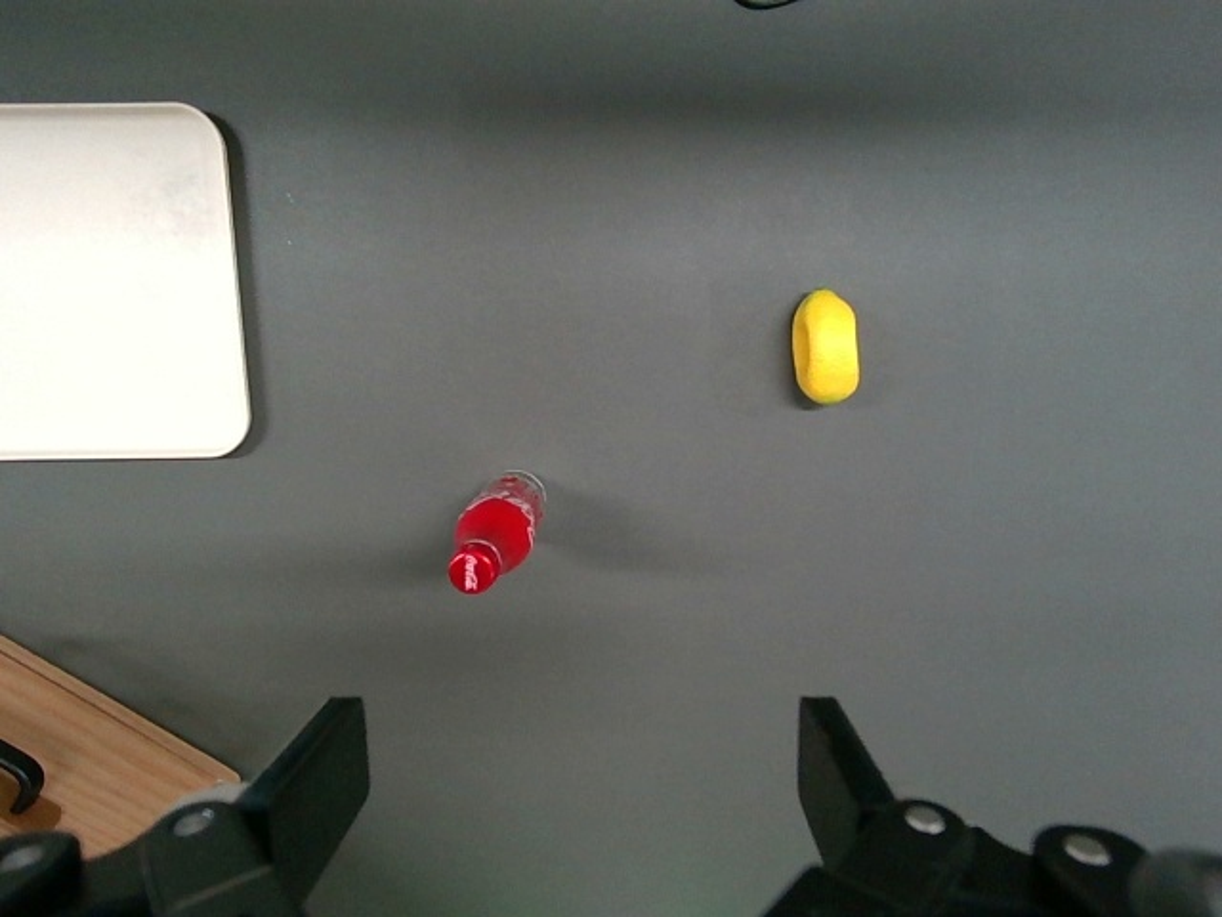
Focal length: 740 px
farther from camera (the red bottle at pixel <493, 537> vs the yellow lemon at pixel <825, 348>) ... yellow lemon
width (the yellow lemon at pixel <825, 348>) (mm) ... 49
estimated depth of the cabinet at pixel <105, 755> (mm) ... 579
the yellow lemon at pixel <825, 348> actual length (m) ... 0.09
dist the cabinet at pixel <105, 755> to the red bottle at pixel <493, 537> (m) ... 0.40
